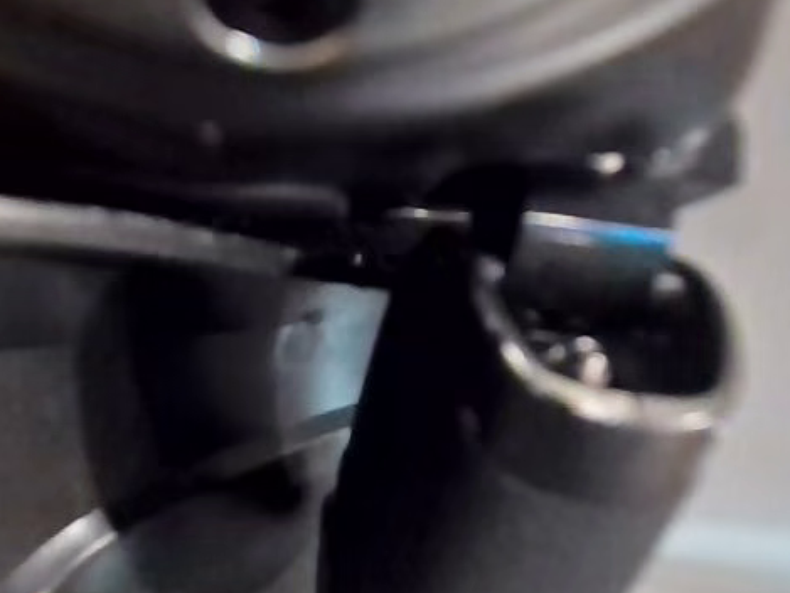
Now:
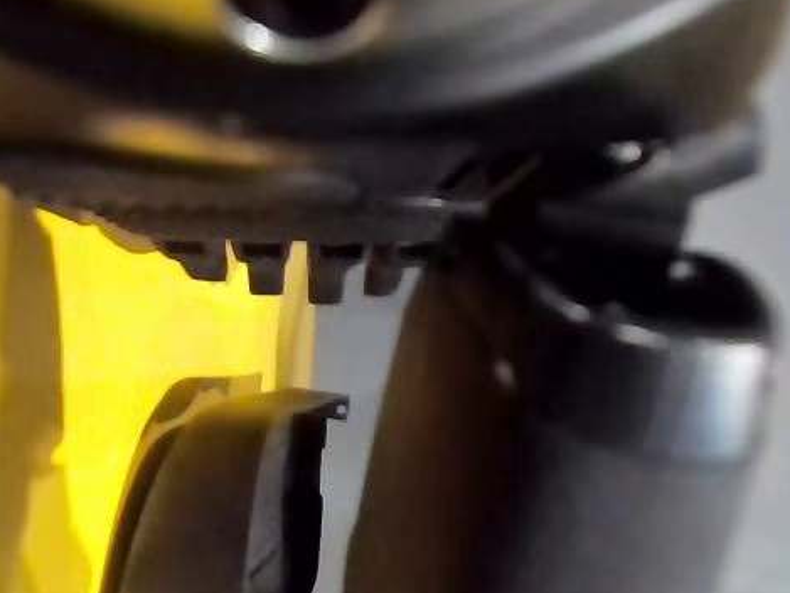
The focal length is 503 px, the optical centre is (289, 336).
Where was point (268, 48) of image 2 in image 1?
moved
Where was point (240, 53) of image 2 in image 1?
moved
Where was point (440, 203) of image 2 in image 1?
on the gripper
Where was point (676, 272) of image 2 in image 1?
on the gripper
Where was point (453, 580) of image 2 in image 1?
on the gripper
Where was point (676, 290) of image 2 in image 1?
on the gripper
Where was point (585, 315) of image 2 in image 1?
on the gripper
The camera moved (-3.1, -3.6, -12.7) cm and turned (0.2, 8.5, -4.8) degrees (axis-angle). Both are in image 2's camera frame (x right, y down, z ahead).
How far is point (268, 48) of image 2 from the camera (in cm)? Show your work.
Same point in image 1: it moved, so can't triangulate
Depth ≈ 4.3 cm
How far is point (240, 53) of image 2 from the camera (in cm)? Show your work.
Same point in image 1: it moved, so can't triangulate
Depth ≈ 4.3 cm
